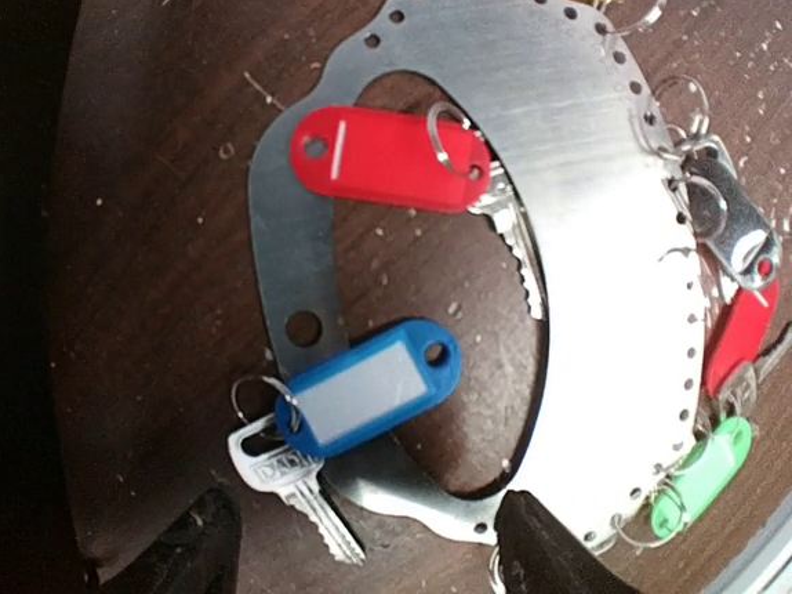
- From the camera's view, which of left or right makes the statement 'the green-tagged key @ 716,459 lies to the ___ of the red tag @ 367,155' untrue?
- left
- A vertical partition drawn in the image halfway between the green-tagged key @ 716,459 and the red tag @ 367,155 splits the picture in two. Which part holds the green-tagged key @ 716,459: left or right?
- right
